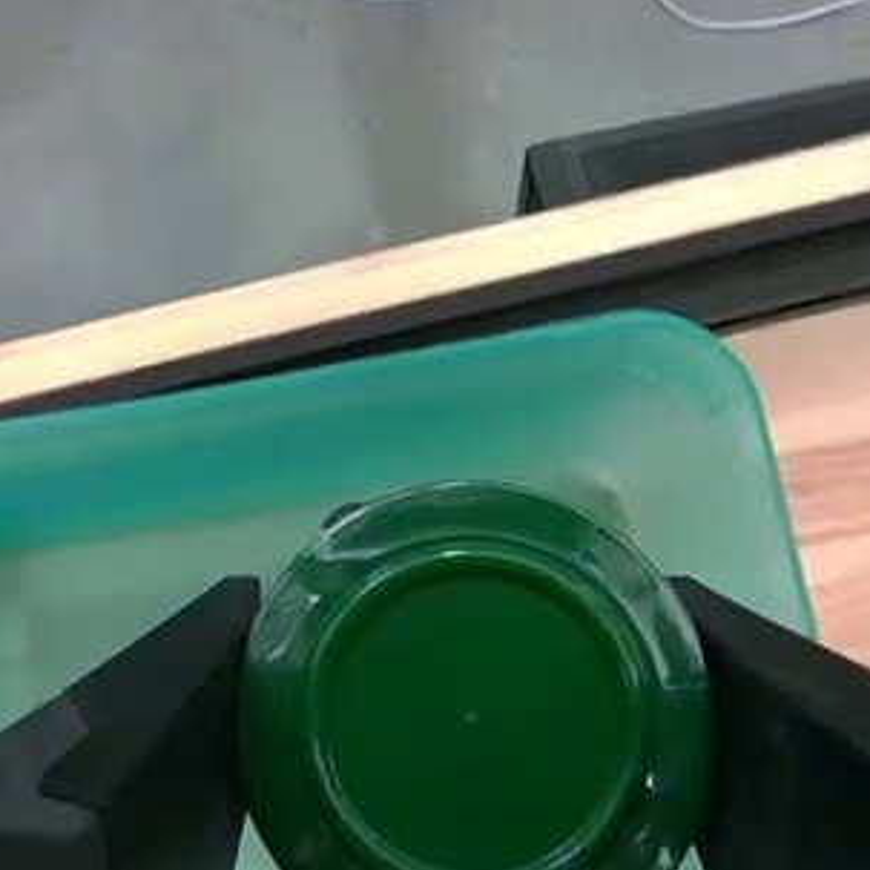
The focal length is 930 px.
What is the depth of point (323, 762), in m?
0.08
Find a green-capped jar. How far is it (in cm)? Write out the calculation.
Location: (478, 702)
Edge pixels: (239, 720), (710, 720)
Size in pixels = 710 - 239 = 471 px
Real size ≈ 4.3 cm
Depth = focal length × real size / size in pixels = 930 × 4.3 / 471 = 8.5 cm
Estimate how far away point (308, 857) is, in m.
0.08
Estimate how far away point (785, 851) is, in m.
0.08
